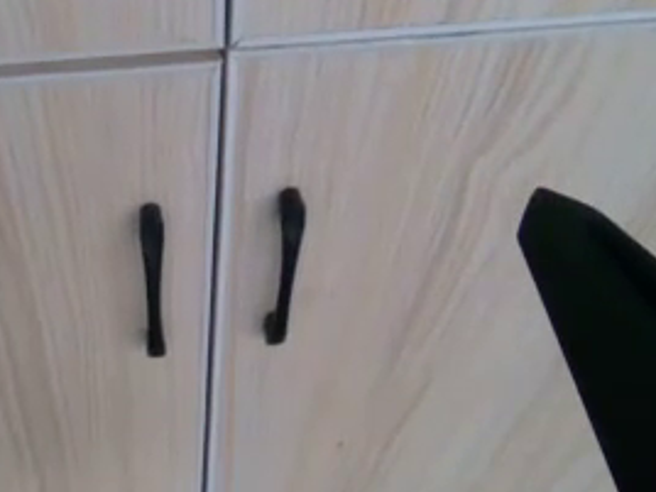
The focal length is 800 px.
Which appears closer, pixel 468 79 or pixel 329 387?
pixel 468 79

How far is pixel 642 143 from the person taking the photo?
1.534 feet

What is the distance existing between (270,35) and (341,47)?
1.38 inches

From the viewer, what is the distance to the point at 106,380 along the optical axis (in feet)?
1.704

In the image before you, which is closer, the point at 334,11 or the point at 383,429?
the point at 334,11

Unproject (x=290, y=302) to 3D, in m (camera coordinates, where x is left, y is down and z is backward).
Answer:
(0.023, 0.035, -0.496)

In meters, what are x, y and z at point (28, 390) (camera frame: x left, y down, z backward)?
(0.197, 0.097, -0.506)

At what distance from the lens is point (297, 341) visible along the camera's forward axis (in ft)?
1.765

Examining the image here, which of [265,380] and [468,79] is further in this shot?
[265,380]

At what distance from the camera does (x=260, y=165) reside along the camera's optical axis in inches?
16.02

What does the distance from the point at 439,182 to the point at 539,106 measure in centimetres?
6.3

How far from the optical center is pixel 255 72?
1.190ft

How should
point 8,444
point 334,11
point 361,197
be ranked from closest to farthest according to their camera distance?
point 334,11
point 361,197
point 8,444

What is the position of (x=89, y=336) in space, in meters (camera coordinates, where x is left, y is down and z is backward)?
(0.145, 0.056, -0.476)

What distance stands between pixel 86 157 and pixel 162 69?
0.060m

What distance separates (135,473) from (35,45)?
0.421 meters

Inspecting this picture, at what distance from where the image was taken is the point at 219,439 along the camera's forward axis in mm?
616

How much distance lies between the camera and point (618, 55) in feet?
1.354

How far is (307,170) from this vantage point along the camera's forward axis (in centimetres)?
41.9

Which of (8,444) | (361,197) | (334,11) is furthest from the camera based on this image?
(8,444)

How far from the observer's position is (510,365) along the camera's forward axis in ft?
2.104

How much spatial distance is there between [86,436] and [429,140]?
0.332 meters

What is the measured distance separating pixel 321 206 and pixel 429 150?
2.46 inches
